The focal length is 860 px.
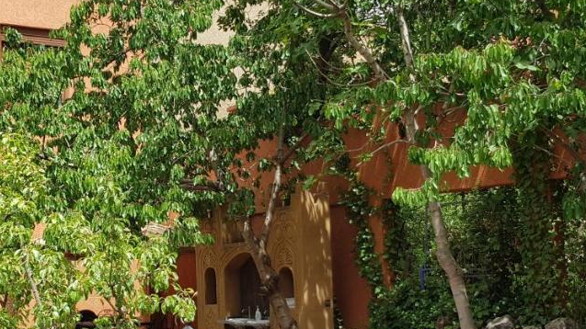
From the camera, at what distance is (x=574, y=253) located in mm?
11076

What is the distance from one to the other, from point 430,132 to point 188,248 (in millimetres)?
9098

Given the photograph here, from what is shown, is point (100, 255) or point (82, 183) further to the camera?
point (82, 183)

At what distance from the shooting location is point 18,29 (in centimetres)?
1971

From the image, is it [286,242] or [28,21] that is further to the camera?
[28,21]

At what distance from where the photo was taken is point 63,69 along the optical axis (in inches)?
460

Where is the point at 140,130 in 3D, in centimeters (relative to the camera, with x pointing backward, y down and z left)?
(-1238, -49, 223)

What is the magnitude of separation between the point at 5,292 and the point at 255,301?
10.1 m

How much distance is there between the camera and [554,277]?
36.3 feet

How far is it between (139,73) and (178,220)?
2.27 meters

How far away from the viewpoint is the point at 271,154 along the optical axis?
15.0m

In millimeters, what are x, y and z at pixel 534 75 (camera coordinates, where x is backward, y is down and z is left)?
(-10010, -985, -2689)

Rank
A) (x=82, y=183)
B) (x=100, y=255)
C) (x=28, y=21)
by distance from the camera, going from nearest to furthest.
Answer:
(x=100, y=255) < (x=82, y=183) < (x=28, y=21)

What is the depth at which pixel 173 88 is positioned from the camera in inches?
448

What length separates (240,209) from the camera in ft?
40.9

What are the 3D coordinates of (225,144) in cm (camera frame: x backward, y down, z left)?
(-1203, -28, 95)

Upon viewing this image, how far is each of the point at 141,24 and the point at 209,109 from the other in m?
1.54

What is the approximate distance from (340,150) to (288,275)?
3.82m

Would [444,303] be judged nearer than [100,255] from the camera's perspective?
No

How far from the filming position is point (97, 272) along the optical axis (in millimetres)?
5906

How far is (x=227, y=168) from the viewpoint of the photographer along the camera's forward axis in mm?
12704

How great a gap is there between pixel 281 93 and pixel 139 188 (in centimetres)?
254

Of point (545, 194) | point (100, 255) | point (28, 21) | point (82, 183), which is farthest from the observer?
point (28, 21)
